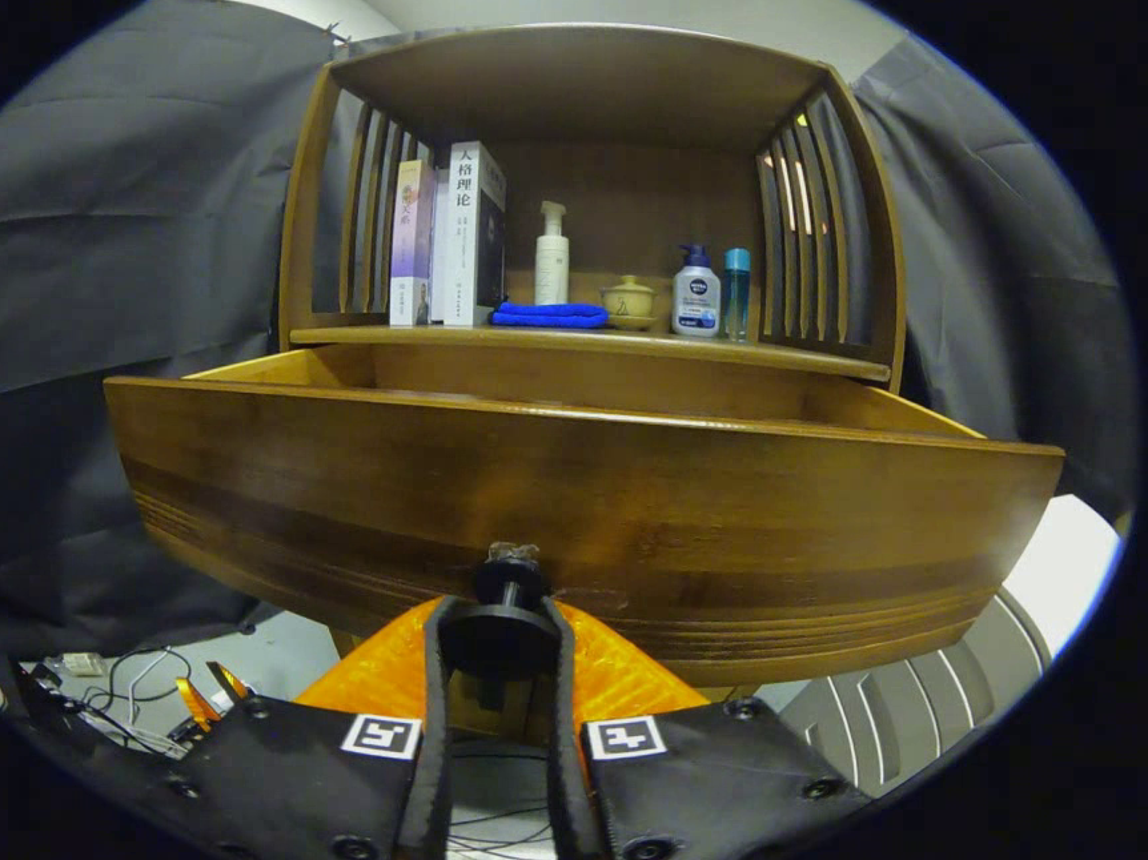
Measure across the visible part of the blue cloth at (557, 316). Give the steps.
Physical span ≈ 13.8 cm
Edge pixels: (492, 315), (609, 317)
Span in the image = √((609 − 492)² + (317 − 315)²) = 117 px
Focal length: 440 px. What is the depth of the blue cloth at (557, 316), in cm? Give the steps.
Distance from the camera = focal length × physical span ÷ span in the image = 440 × 13.8 ÷ 117 = 51.9 cm
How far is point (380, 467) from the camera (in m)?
0.153
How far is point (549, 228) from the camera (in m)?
0.531
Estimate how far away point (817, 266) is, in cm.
36.6
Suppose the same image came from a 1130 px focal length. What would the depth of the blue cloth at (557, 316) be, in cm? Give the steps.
Distance from the camera = focal length × physical span ÷ span in the image = 1130 × 13.8 ÷ 117 = 133.3 cm
